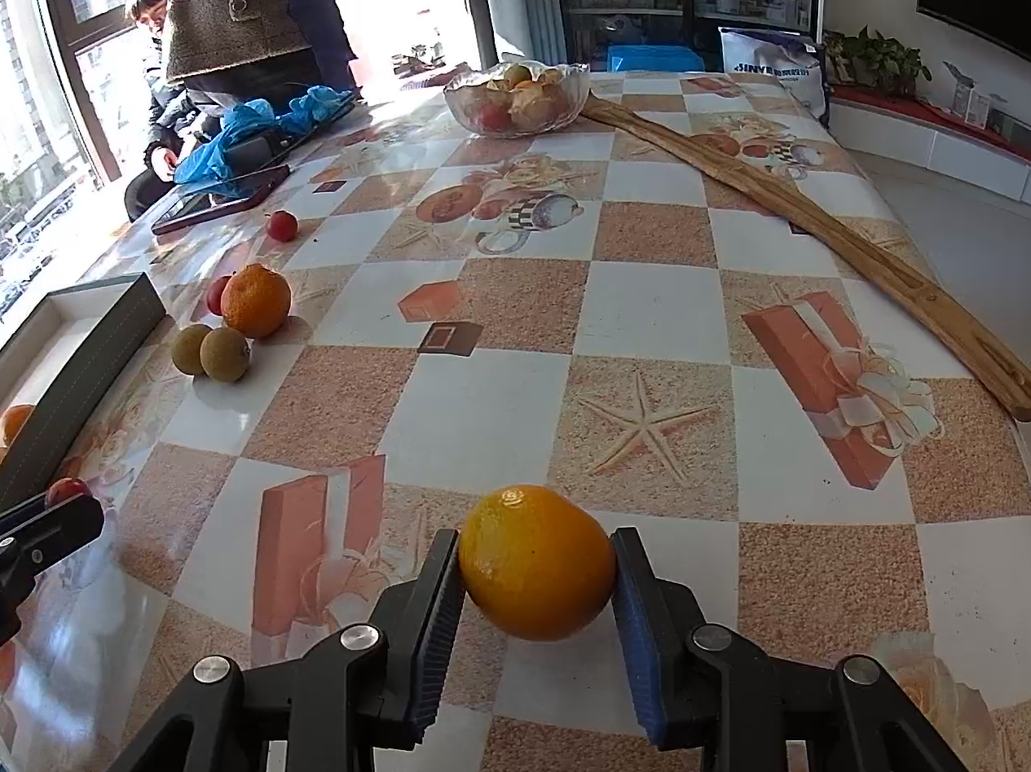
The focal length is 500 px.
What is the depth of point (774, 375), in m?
0.17
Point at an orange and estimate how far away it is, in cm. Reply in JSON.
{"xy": [538, 568], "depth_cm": 9.7}
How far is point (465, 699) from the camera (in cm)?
11.7
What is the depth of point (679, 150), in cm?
29.8
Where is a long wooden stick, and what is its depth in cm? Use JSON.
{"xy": [891, 269], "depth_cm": 19.0}
